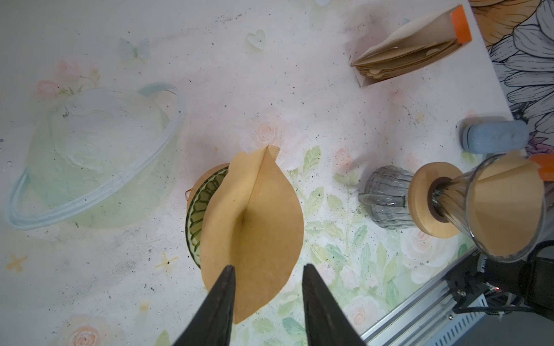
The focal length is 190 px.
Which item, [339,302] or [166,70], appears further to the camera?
[339,302]

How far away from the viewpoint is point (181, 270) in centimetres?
30.0

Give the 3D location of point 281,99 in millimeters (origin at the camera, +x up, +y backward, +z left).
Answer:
(112, -347, -20)

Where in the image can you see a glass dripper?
(503, 210)

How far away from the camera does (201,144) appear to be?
31.6cm

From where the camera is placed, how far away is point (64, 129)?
0.918 feet

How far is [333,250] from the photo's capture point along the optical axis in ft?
1.152

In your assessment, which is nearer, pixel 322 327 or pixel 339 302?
pixel 322 327

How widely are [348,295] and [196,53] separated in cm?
47.4

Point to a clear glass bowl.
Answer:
(89, 156)

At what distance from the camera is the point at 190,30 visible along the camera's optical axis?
1.059ft

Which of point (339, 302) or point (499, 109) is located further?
point (499, 109)

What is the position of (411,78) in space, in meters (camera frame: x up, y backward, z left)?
(0.173, -0.407, -0.297)

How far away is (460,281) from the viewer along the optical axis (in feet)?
1.292

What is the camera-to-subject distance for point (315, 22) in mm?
370

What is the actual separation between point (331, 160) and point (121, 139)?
0.346 meters

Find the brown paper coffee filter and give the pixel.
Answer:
[254,224]

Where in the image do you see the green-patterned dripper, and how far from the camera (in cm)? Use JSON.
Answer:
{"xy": [199, 206], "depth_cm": 15.7}

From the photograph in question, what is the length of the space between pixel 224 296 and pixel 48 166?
0.359 metres

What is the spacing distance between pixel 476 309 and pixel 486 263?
101 mm

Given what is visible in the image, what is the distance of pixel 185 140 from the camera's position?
312mm
